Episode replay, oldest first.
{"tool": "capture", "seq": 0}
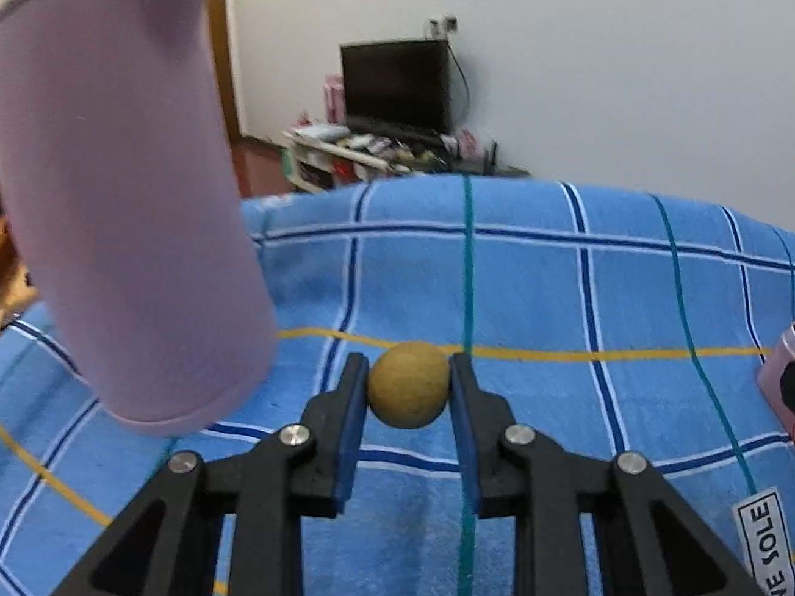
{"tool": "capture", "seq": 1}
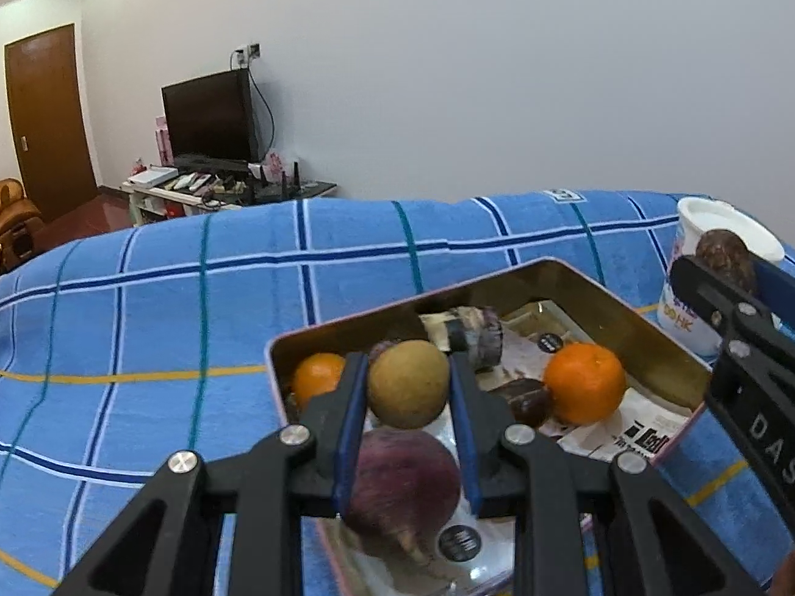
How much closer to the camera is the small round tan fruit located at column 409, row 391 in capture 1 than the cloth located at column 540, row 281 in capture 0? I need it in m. 0.126 meters
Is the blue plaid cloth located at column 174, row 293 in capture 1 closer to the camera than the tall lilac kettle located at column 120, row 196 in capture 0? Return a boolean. false
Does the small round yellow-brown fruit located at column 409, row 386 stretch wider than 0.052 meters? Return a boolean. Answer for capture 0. false
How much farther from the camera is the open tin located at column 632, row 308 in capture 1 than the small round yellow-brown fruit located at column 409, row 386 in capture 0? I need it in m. 0.094 meters
